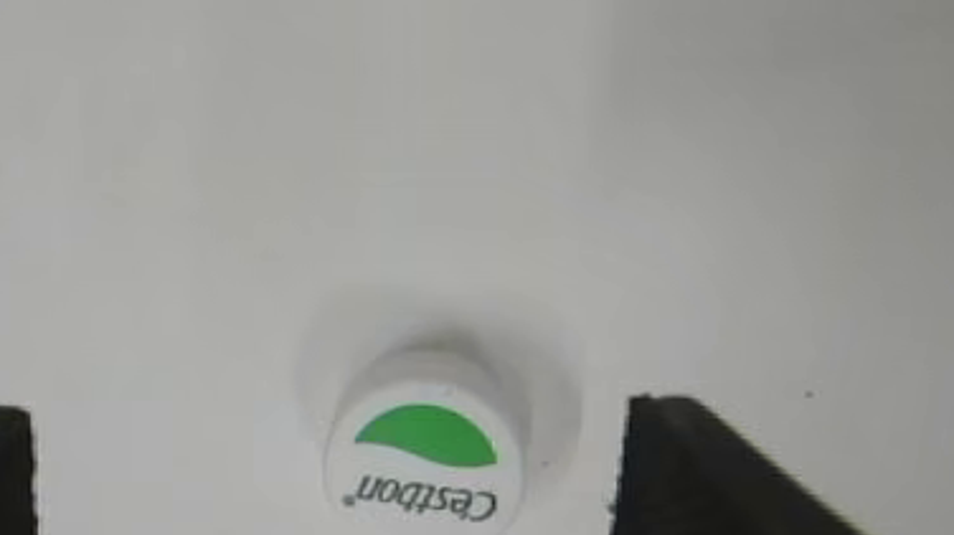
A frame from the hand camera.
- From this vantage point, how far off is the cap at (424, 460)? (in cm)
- 18.4 centimetres.
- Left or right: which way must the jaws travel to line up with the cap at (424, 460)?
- Right.
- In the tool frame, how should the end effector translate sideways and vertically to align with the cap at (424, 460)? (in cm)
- Right 1.5 centimetres, down 3.4 centimetres.
